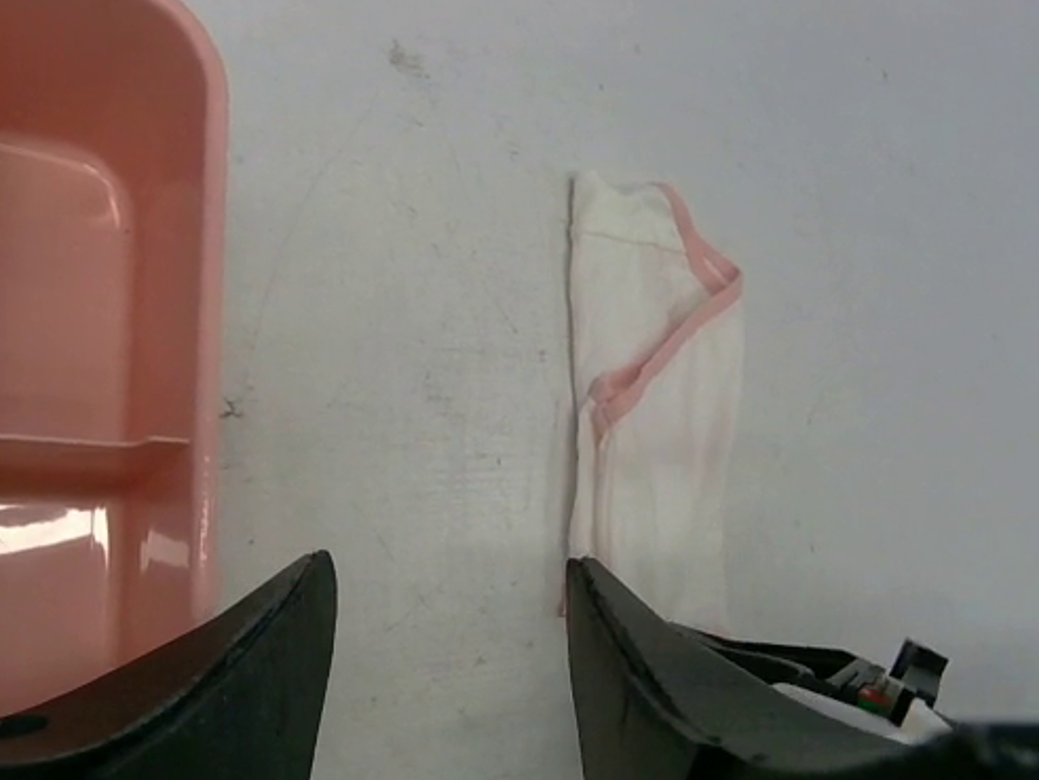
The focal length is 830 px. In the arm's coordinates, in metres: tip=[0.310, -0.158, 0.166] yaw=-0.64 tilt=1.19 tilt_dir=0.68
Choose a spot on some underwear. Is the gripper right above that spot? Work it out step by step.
Underwear: pixel (657, 423)
Spot straight below the gripper: (232, 613)
Error right in the image ≈ 0.188 m
Error up in the image ≈ 0.094 m
Image right, in the arm's axes = (cos(yaw), sin(yaw)) = (cos(-0.64), sin(-0.64)) = (0.802, -0.597)
Image up, in the arm's axes = (-sin(yaw), cos(yaw)) = (0.597, 0.802)
Move = error right × image right + error up × image up = 0.188 × (0.802, -0.597) + 0.094 × (0.597, 0.802) = (0.207, -0.037) m
New position = tip + move = (0.310, -0.158) + (0.207, -0.037) = (0.517, -0.195) m
Distance to move = √(0.207² + (-0.037)²) = 0.210 m
Lined up (within 0.02 m)? 0.210 ≥ 0.02, so no
